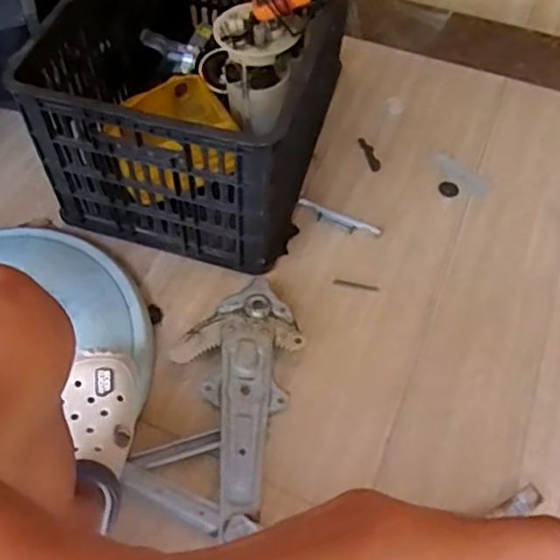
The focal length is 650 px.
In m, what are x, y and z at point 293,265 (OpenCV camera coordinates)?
(0.017, -0.020, 0.876)

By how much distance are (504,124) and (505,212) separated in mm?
170

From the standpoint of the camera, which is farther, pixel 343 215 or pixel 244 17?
pixel 343 215

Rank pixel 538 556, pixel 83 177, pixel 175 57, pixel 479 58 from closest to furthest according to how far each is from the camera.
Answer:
pixel 538 556 < pixel 83 177 < pixel 175 57 < pixel 479 58

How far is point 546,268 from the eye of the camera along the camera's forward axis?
35.49 inches

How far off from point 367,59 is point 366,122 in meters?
0.149

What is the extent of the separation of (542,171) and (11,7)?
2.533ft

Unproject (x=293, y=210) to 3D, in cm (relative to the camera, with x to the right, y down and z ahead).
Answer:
(1.9, -9.9, 91.9)

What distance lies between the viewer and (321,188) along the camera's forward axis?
3.093 ft

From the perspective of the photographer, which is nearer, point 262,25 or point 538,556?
point 538,556

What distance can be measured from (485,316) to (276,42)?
43.8cm

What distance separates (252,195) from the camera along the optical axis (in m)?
0.735

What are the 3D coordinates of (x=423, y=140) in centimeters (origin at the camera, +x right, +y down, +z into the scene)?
(21.8, -21.4, 100.2)

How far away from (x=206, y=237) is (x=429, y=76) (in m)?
0.504

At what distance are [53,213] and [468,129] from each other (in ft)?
2.114

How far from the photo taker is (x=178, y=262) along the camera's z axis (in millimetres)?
884

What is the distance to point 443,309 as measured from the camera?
2.858 feet

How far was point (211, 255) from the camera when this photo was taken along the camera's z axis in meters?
0.869

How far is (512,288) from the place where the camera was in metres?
0.889

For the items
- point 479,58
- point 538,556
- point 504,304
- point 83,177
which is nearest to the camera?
point 538,556

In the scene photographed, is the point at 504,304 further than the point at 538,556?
Yes

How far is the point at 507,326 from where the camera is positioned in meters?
0.862

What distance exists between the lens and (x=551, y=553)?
17.8 cm
